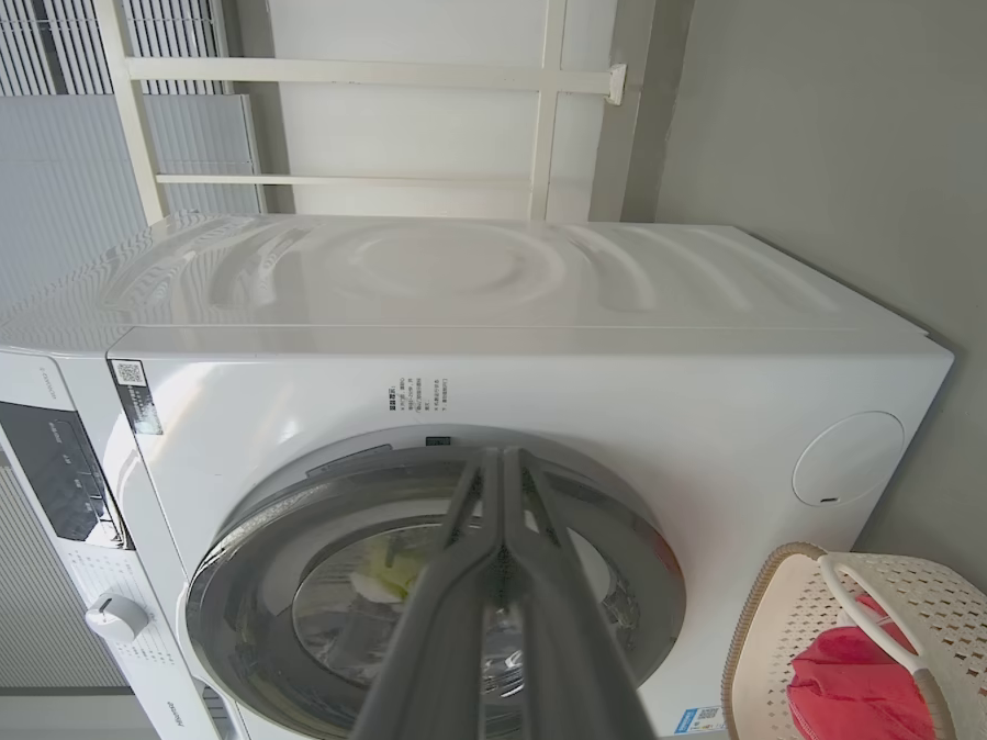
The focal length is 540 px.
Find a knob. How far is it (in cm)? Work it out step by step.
Position in the image: (118, 617)
Edges: (98, 600), (135, 637)
Apparent size = sqrt((135 - 98)^2 + (637 - 600)^2) = 52 px
Real size ≈ 4.7 cm
Depth = focal length * real size / apparent size = 540 * 4.7 / 52 = 48.8 cm
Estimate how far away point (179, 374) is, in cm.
36.5
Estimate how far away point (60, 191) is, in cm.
107.8
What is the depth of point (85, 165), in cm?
106.0
